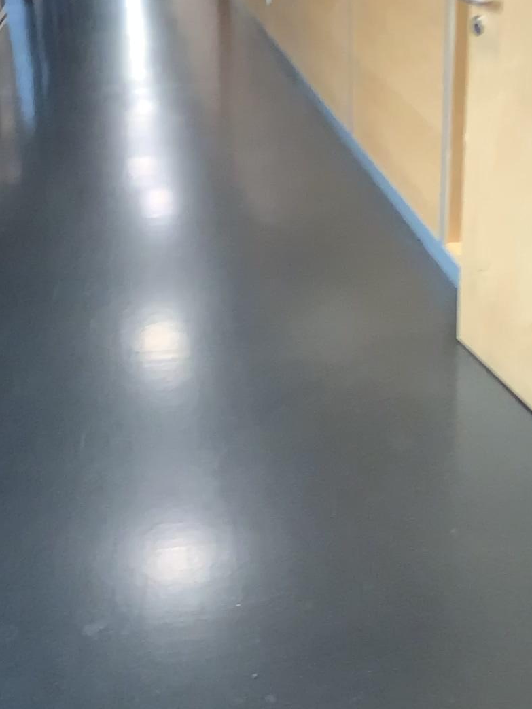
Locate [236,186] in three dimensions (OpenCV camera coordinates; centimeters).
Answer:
(-13, -75, 478)

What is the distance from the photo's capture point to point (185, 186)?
188 inches

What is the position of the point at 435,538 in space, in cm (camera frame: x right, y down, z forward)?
(37, 40, 243)

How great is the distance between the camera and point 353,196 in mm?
4708

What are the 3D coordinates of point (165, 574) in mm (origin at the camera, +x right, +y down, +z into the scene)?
(-215, 463, 2345)

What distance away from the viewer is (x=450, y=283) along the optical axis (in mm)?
3504

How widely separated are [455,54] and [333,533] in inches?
54.0

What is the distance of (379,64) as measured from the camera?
4416 millimetres

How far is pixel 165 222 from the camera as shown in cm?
434

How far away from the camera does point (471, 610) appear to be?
222 cm

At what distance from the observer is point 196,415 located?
2.94 metres

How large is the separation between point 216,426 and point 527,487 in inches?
31.6

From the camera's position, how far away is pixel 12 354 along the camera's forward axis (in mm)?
3287

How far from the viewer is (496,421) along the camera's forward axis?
2897 mm
